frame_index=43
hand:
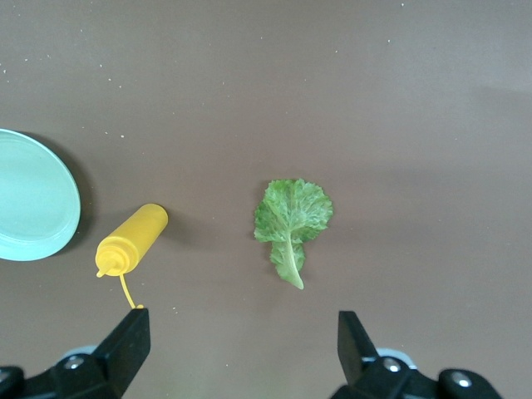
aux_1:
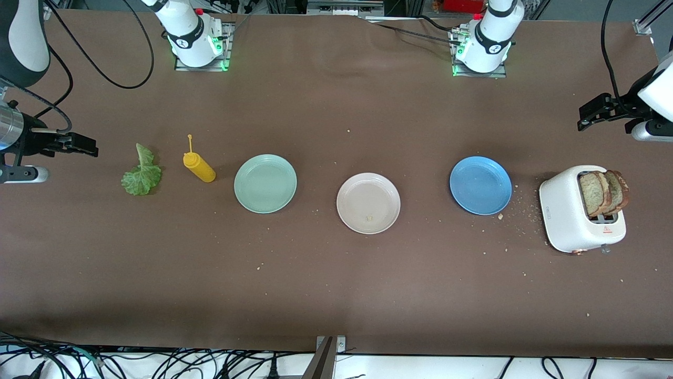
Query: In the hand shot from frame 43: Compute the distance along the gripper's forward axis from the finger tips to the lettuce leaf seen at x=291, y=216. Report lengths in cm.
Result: Looking down the gripper's axis, the fingertips are behind the lettuce leaf seen at x=291, y=216 by 32 centimeters.
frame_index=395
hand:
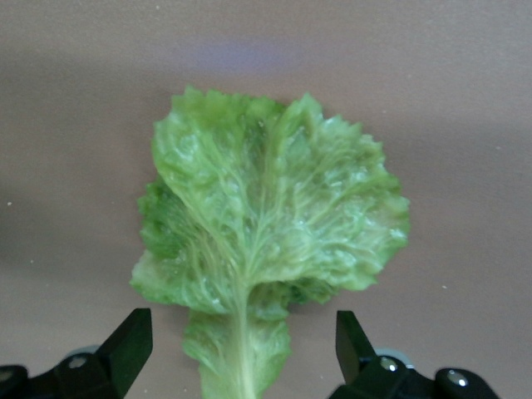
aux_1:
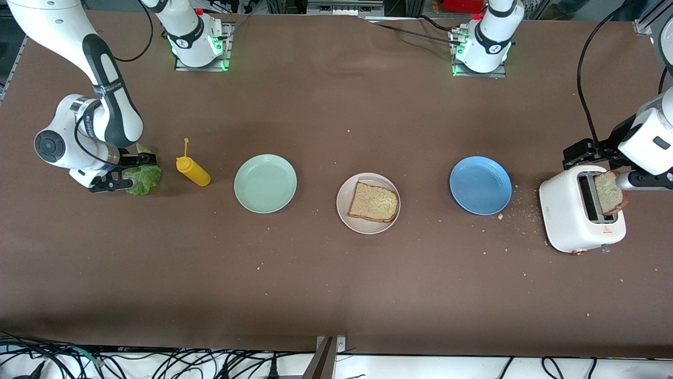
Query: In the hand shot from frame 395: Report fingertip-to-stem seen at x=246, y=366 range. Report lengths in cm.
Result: The gap from the gripper tips to the stem seen at x=246, y=366 is around 2 centimeters.
